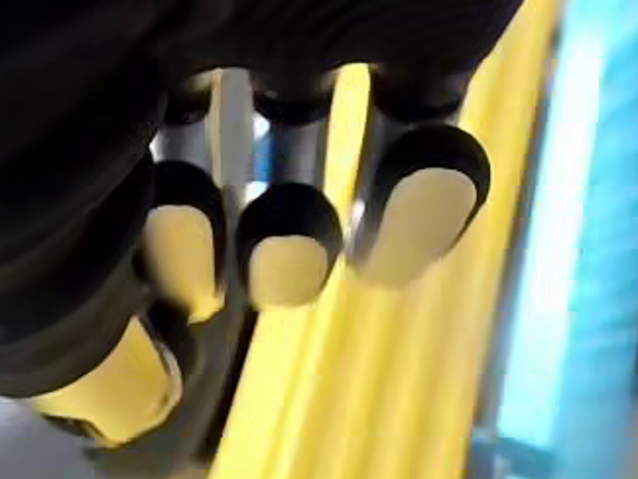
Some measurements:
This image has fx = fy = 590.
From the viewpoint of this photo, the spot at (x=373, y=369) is 20cm away.
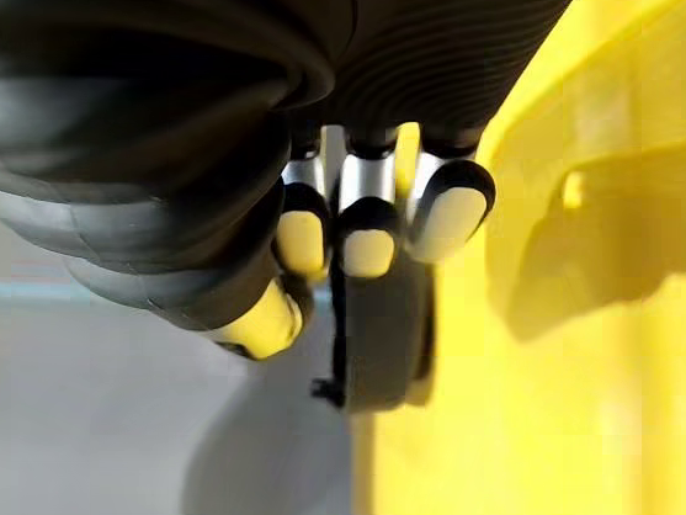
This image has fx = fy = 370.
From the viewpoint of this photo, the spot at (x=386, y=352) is 19cm away.
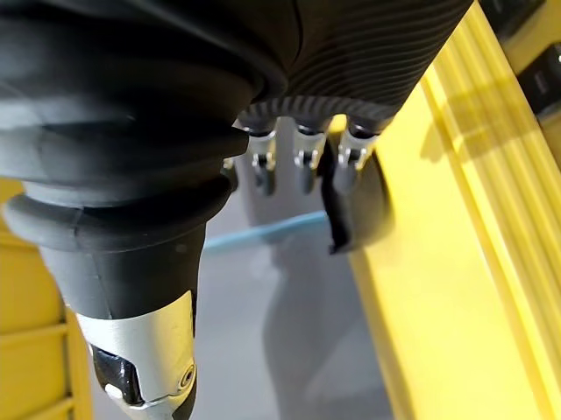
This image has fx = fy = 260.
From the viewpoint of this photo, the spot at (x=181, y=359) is 9cm away.
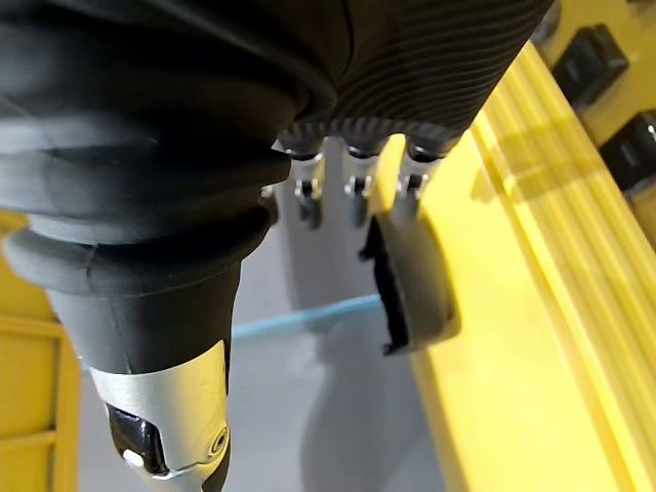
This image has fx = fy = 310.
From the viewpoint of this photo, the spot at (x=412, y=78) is 8cm away.
